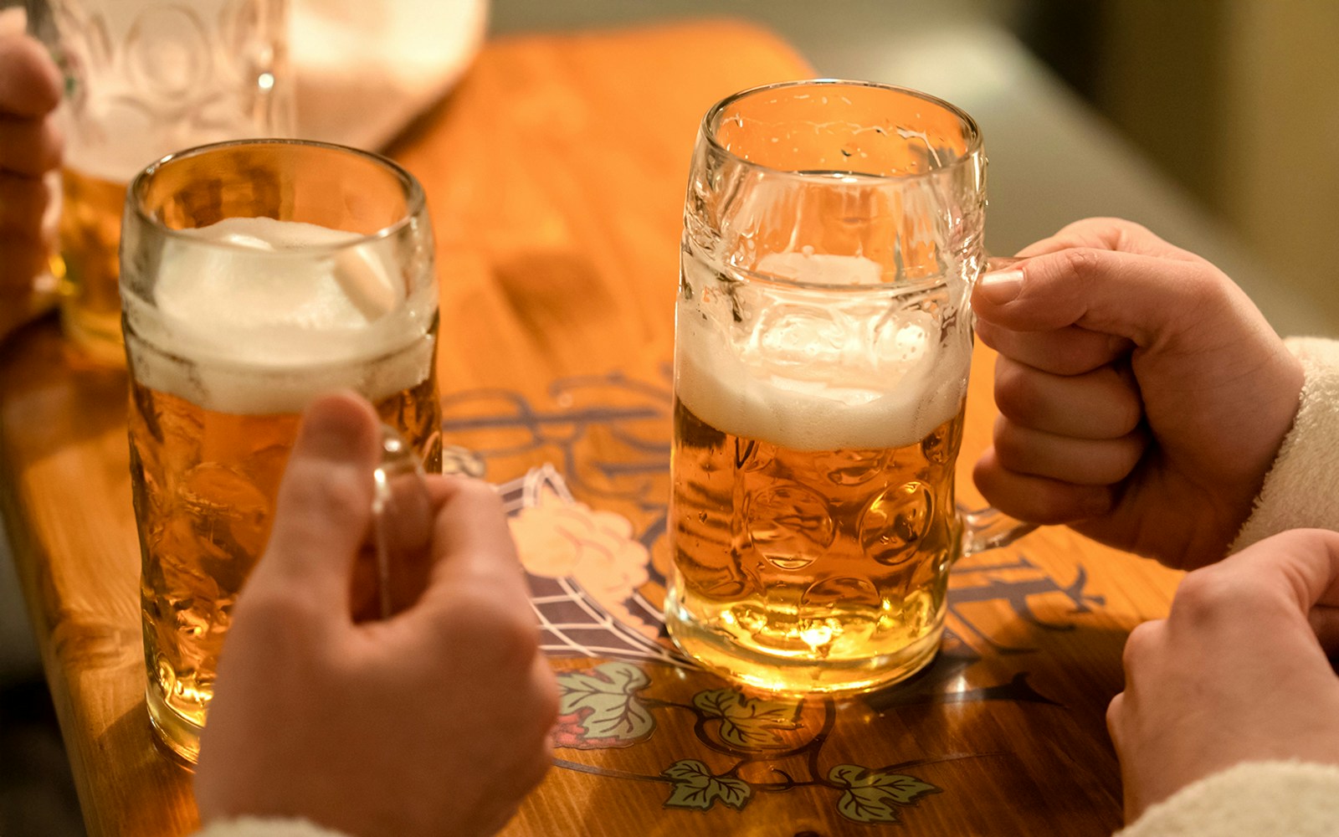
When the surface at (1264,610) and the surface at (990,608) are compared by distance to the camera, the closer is the surface at (1264,610).
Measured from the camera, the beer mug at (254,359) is 24 inches away.
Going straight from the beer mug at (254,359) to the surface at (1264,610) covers 13 inches.
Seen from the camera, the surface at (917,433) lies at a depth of 28 inches.
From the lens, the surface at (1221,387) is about 30 inches away.
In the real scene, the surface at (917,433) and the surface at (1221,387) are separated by 5 inches, point to point.
